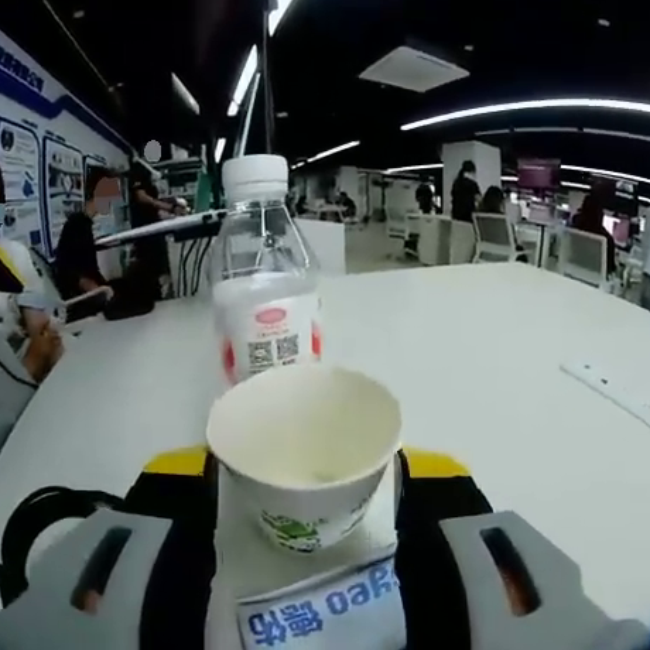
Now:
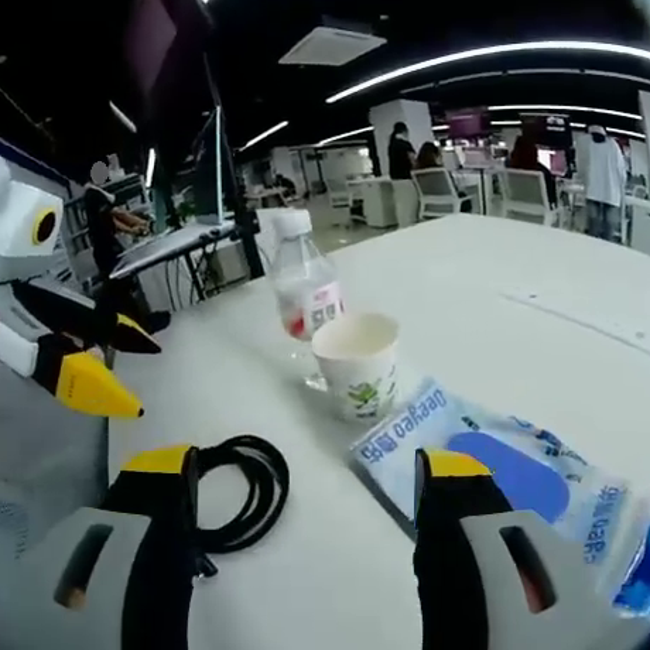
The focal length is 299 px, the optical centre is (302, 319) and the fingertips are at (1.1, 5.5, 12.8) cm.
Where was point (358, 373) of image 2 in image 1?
[281, 502]
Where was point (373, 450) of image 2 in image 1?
[272, 623]
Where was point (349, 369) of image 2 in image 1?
[265, 492]
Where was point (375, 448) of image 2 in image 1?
[275, 622]
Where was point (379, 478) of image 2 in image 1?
out of view
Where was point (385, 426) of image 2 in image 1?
[311, 589]
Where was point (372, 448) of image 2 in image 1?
[270, 620]
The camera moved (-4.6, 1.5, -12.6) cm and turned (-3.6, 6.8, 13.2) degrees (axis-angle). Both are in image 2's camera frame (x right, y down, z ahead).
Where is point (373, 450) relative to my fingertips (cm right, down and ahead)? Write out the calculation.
Same point in image 1: (272, 623)
Lens distortion: too large to triangulate
Depth ~ 20.0 cm
Right of the camera ~ 5.2 cm
Down from the camera ~ 9.5 cm
Offset = (right, down, depth) - fingertips = (5.2, 9.5, 20.0) - (1.1, 5.5, 12.8) = (4.1, 4.0, 7.2) cm
Between the fingers? no
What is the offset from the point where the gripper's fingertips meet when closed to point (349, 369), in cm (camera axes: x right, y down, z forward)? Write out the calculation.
Same point in image 1: (265, 492)
Lens distortion: too large to triangulate
Depth ~ 21.1 cm
Right of the camera = (x - centre x) * depth / focal length = (349 - 302) * 21.1 / 299 = 3.3 cm
Down from the camera = (y - centre y) * depth / focal length = (369 - 319) * 21.1 / 299 = 3.5 cm
Offset = (right, down, depth) - fingertips = (3.3, 3.5, 21.1) - (1.1, 5.5, 12.8) = (2.2, -2.0, 8.3) cm
Between the fingers? no
